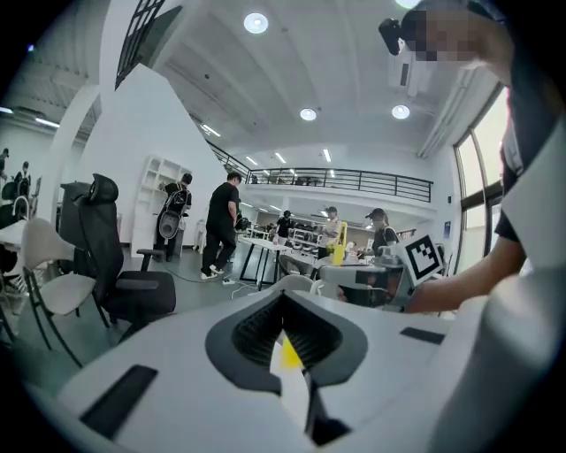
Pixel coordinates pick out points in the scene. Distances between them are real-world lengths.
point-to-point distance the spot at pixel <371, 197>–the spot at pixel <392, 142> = 2.40 metres
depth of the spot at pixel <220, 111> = 4.42 metres
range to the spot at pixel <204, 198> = 3.05 metres
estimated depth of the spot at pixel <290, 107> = 4.09 metres
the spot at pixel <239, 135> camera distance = 5.87 metres
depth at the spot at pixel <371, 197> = 3.69 metres
